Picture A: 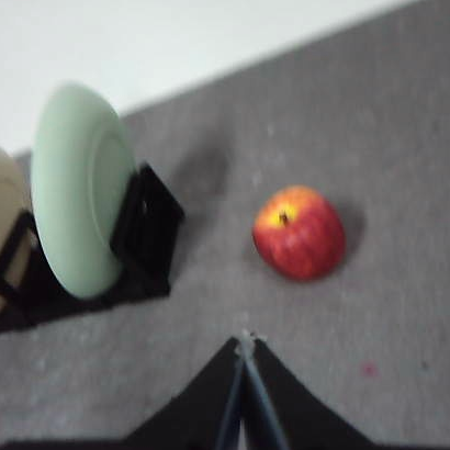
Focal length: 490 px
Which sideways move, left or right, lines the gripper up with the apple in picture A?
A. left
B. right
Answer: B. right
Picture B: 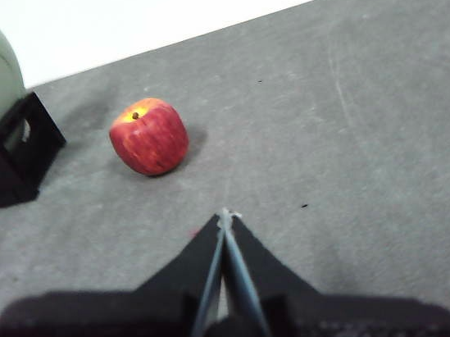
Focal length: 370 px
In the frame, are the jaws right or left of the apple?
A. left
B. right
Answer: B. right
